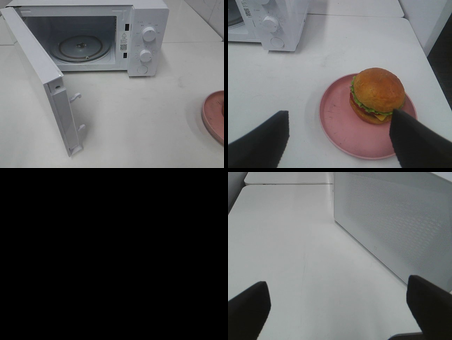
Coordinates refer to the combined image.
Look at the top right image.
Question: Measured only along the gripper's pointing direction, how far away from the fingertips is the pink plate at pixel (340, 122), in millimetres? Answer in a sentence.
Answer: Moving straight along its axis, the tool tip reaches the level of the pink plate at pixel (340, 122) after 217 millimetres.

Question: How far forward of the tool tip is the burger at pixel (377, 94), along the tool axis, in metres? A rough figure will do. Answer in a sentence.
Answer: Along the tool axis, the burger at pixel (377, 94) sits beyond the tool tip by 0.18 metres.

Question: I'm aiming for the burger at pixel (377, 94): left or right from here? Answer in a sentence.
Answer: Horizontally, the burger at pixel (377, 94) is offset from the gripper to the right.

